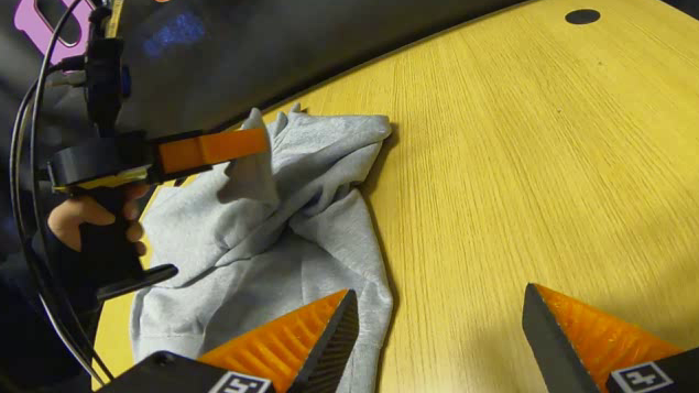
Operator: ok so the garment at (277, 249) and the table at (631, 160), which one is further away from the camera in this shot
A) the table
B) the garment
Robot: B) the garment
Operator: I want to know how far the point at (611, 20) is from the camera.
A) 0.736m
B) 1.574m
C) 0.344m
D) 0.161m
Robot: C) 0.344m
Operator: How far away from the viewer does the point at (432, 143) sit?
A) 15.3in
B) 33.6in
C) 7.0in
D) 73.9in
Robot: A) 15.3in
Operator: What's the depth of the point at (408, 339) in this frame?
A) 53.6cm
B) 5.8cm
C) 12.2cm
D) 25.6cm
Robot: D) 25.6cm
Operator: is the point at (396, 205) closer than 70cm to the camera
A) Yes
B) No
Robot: A) Yes
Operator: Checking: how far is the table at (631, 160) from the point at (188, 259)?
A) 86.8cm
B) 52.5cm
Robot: B) 52.5cm
